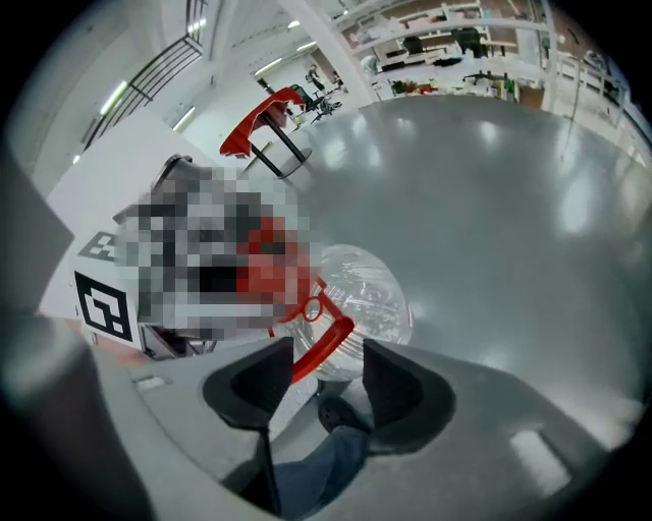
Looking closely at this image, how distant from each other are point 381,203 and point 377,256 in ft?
0.982

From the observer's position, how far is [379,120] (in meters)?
1.116

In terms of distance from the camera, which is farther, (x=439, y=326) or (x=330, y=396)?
(x=330, y=396)

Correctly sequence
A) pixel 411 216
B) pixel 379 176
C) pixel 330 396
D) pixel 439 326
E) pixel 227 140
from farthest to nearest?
pixel 227 140 > pixel 379 176 > pixel 411 216 > pixel 330 396 > pixel 439 326

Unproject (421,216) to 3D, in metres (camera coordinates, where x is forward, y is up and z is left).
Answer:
(0.580, 0.189, -0.399)

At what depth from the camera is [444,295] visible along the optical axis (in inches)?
16.76

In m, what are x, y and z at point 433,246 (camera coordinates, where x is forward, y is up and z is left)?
(0.506, 0.053, -0.396)

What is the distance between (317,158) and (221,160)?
3274 mm

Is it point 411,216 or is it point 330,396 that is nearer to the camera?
point 330,396

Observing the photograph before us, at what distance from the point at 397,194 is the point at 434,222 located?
243 mm

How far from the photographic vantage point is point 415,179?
66.6cm

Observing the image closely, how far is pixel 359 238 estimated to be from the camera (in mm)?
708

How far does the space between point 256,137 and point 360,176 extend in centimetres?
403.8

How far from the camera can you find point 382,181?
2.556 ft

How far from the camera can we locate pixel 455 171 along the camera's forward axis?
55.2 cm

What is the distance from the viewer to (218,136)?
263.2cm

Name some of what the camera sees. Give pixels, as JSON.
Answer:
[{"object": "jug", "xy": [362, 290]}]

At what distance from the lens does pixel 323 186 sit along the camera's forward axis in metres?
1.073
